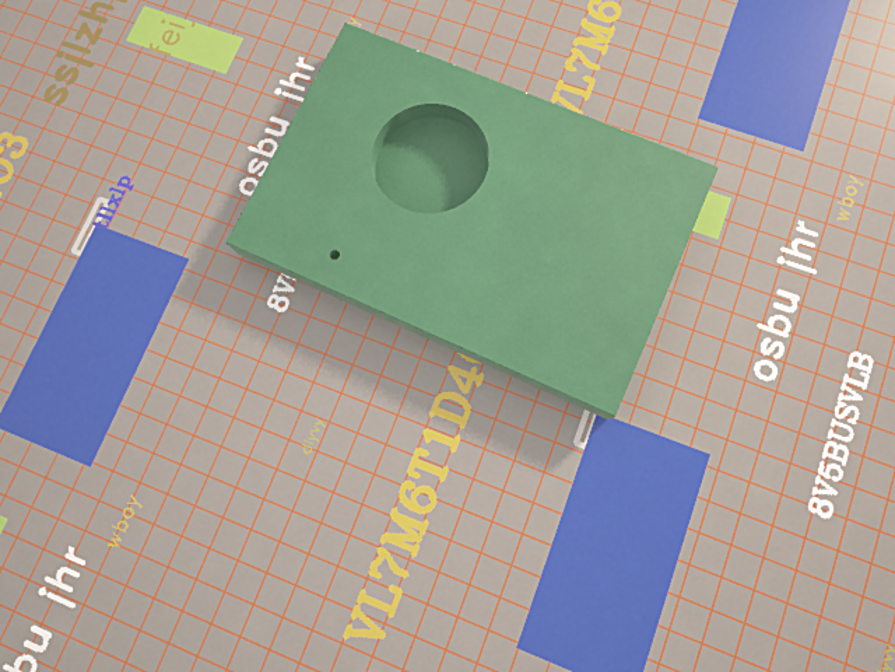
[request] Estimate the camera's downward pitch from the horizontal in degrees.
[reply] Around 79°
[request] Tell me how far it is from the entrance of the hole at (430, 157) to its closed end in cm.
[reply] Around 1.0 centimeters
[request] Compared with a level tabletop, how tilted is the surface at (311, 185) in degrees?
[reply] Around 0°
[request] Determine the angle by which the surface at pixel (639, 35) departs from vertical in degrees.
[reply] Around 90°
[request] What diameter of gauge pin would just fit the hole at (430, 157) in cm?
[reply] Around 4.7 centimeters
